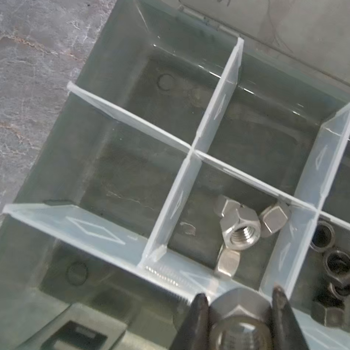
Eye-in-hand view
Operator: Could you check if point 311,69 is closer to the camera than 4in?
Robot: no
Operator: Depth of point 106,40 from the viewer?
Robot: about 6.3in
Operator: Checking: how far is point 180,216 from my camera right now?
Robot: about 7.2in
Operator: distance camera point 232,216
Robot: about 5.9in
